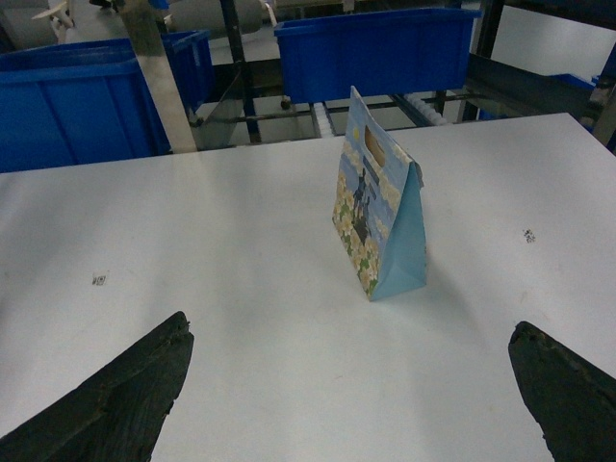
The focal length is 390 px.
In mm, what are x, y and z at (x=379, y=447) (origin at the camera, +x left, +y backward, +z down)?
(-48, -270, 148)

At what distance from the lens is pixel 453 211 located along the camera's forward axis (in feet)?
1.44

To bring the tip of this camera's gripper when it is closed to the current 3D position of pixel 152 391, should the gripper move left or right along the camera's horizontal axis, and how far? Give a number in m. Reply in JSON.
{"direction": "left", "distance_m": 0.043}

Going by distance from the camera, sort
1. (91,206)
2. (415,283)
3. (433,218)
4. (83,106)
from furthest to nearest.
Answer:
(83,106)
(91,206)
(433,218)
(415,283)

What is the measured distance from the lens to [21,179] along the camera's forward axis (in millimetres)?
562

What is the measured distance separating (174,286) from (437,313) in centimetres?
26.0

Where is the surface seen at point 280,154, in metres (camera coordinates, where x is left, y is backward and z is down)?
(0.045, -0.553, -0.120)

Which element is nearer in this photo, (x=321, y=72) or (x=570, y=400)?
(x=570, y=400)

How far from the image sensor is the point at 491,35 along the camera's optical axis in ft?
3.67

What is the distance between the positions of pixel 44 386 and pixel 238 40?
105.0 centimetres

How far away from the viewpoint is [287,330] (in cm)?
34.6

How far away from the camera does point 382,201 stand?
1.006 feet

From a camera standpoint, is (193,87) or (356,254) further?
(193,87)

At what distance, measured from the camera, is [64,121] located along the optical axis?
605 mm

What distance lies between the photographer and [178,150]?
0.57 metres

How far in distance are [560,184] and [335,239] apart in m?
0.29

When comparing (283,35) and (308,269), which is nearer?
(308,269)

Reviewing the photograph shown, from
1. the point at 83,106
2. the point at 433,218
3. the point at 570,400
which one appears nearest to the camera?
the point at 570,400

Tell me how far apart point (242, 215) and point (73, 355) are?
0.22m

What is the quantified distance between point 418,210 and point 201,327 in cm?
22.1

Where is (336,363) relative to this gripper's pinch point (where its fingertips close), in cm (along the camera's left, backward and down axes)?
(-1.1, -21.8, 8.2)

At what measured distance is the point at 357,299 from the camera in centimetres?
36.3

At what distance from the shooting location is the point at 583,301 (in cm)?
34.4

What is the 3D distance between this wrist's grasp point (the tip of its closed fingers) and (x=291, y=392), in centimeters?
22.8

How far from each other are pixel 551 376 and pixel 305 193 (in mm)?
414

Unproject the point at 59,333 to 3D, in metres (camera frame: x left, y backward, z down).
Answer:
(0.241, -0.366, 0.092)

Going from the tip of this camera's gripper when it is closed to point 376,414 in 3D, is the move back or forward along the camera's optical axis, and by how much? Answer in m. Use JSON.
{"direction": "forward", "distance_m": 0.185}
